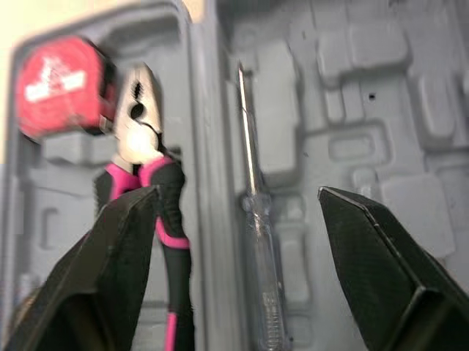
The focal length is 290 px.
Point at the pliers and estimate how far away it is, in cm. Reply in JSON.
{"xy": [142, 164], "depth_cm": 13.7}
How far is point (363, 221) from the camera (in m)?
0.07
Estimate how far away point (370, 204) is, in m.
0.07
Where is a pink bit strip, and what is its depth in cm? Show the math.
Location: (124, 180)
Edges: (113, 181), (138, 177)
Span in the image = sqrt((138 - 113)^2 + (181 - 177)^2) = 25 px
Actual span ≈ 1.1 cm
Distance = focal length * actual span / span in the image = 290 * 1.1 / 25 = 12.8 cm
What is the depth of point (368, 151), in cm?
12.8
